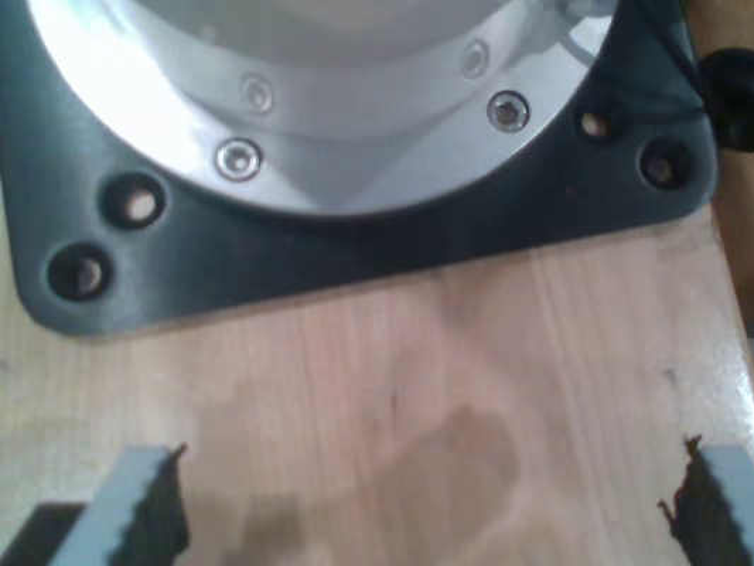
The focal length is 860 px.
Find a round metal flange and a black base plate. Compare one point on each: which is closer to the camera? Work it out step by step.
Round metal flange: pixel (401, 147), depth: about 14.2 cm
Black base plate: pixel (212, 253), depth: about 17.3 cm
Depths: 14.2 < 17.3
Closer to the camera: round metal flange
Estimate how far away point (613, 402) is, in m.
0.186
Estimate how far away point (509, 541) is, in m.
0.180
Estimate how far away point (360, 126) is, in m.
0.123
